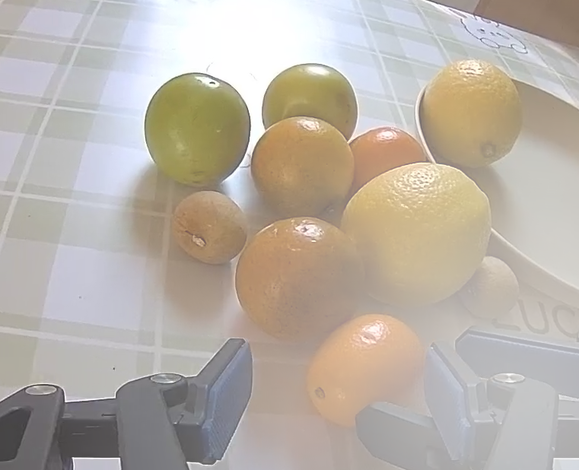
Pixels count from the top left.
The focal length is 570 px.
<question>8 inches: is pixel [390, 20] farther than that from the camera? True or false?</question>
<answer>true</answer>
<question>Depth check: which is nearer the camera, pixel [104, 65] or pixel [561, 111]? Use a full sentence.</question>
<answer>Between pixel [104, 65] and pixel [561, 111], the one closer to the camera is pixel [104, 65].</answer>
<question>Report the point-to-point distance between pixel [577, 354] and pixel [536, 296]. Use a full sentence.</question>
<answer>The 3D distance between pixel [577, 354] and pixel [536, 296] comes to 3.8 inches.</answer>
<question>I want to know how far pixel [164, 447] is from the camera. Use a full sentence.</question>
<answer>The picture puts pixel [164, 447] at a depth of 3.1 inches.</answer>
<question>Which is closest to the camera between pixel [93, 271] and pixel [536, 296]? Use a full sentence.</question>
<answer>Of pixel [93, 271] and pixel [536, 296], nearest the camera position is pixel [93, 271].</answer>
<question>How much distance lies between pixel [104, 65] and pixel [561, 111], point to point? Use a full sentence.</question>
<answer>Going straight from pixel [104, 65] to pixel [561, 111] covers 11.6 inches.</answer>
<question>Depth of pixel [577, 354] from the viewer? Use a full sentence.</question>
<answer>The depth of pixel [577, 354] is 6.4 inches.</answer>
